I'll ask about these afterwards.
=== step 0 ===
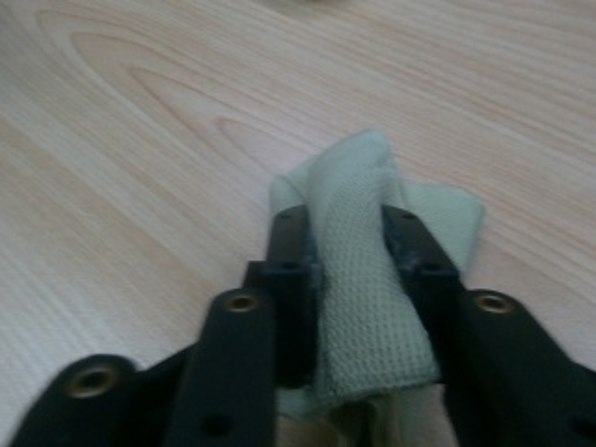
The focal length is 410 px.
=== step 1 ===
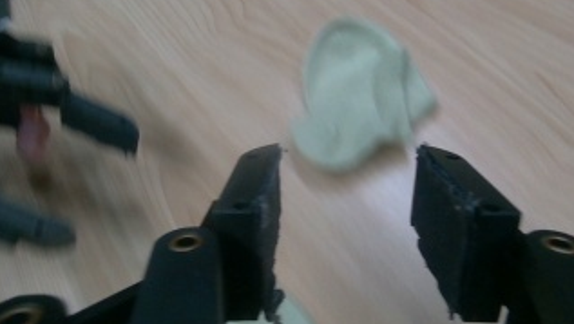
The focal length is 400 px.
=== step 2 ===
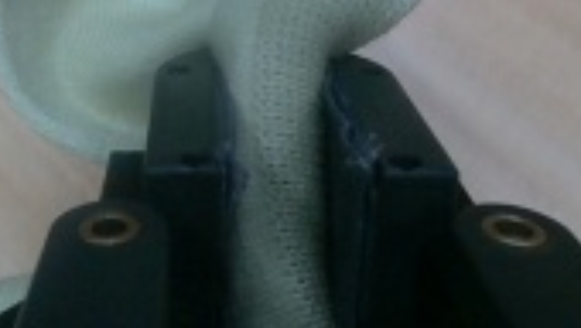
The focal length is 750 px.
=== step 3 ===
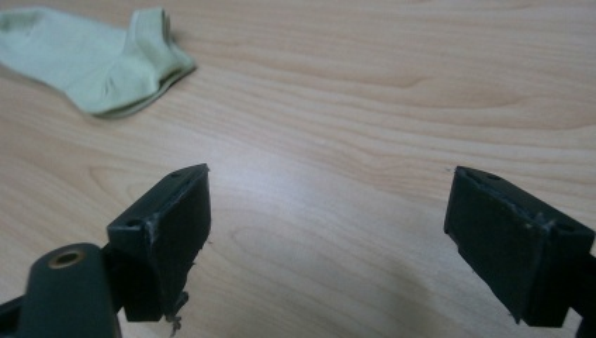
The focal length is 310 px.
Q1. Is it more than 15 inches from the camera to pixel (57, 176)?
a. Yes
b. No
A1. b

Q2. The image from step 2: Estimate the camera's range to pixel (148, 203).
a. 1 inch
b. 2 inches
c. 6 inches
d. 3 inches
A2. d

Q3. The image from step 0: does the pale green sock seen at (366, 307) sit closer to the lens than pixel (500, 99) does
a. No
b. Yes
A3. b

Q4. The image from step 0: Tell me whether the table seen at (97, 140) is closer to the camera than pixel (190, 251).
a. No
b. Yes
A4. a

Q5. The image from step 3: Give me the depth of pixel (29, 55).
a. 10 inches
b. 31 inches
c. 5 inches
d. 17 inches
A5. a

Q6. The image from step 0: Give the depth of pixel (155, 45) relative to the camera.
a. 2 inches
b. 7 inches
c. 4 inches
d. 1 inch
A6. b

